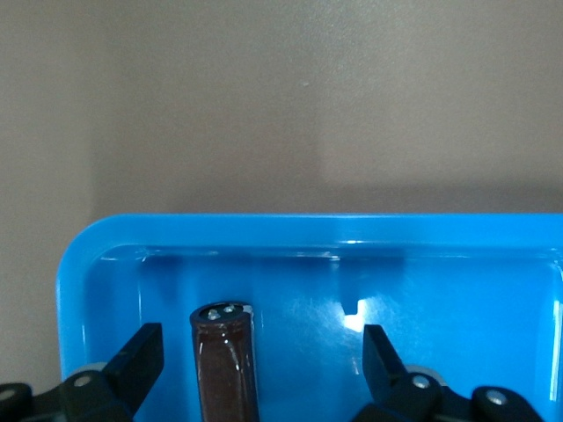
[INFO] sideways and up-down gripper shift to the capacitor: left: 1.6 centimeters and down: 0.3 centimeters
